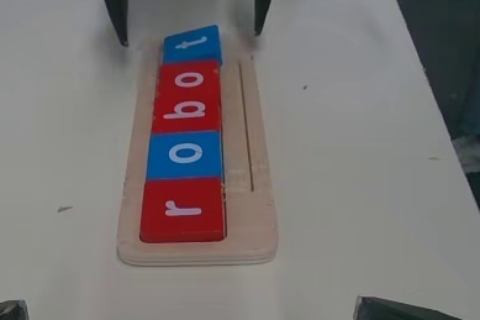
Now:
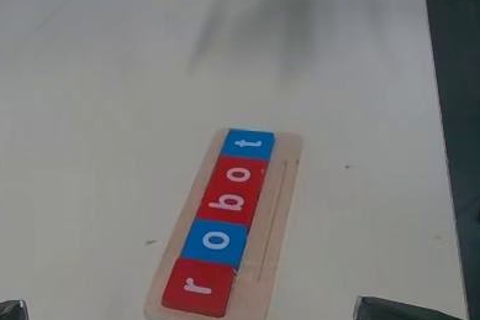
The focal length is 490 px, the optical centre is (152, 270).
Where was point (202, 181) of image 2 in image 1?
[147, 95]
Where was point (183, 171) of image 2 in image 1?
[120, 89]
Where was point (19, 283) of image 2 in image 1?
out of view
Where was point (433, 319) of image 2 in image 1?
on the gripper
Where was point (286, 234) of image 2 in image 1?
[266, 134]
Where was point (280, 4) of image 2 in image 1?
out of view
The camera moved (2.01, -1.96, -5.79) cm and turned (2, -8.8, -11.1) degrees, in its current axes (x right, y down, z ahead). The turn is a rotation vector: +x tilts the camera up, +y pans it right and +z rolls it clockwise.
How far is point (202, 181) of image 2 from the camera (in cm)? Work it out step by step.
In image 1: (147, 95)
Lens distortion: small
With the camera's turn undone = (147, 95) rotated by (-2, 8.8, 11.1) degrees = (254, 121)
Parallax in y = 121 - 181 = -60 px
Pixels from centre = 121 - 270 = -149 px
Depth = (focal length × move down - pixels from centre × move ahead) / parallax = (490 × (-1.96) - (-149) × (-5.79)) / (-60) = (-960.4 - 862.71) / (-60) = -1823.11 / (-60) = 30.4 cm
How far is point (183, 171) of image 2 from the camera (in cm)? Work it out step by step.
In image 1: (120, 89)
Lens distortion: small
With the camera's turn undone = (120, 89) rotated by (-2, 8.8, 11.1) degrees = (229, 111)
Parallax in y = 111 - 171 = -60 px
Pixels from centre = 111 - 270 = -159 px
Depth = (focal length × move down - pixels from centre × move ahead) / parallax = (490 × (-1.96) - (-159) × (-5.79)) / (-60) = (-960.4 - 920.61) / (-60) = -1881.01 / (-60) = 31.4 cm
